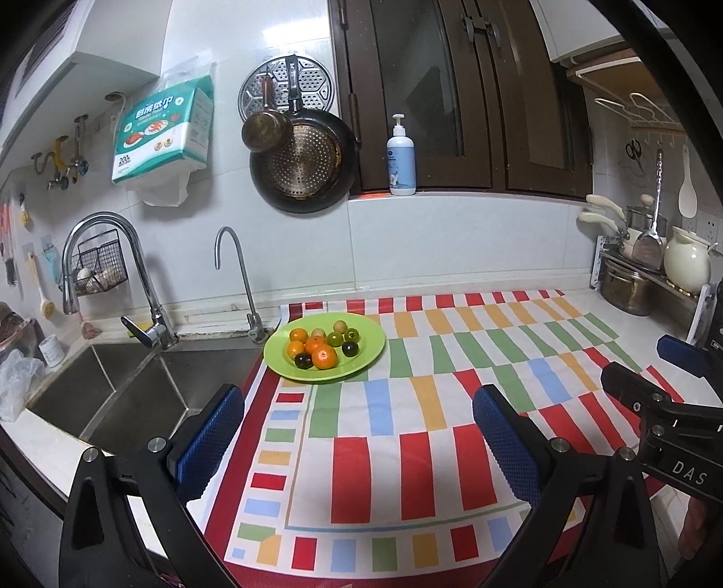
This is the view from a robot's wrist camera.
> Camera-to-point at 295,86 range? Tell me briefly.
That's 431 millimetres.
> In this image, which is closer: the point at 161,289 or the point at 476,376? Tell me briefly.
It looks like the point at 476,376 is nearer.
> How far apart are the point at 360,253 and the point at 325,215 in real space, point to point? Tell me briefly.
The distance is about 115 millimetres.
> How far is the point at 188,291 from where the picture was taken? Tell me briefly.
That's 640 millimetres.
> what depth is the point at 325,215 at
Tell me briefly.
It's roughly 573 millimetres from the lens.
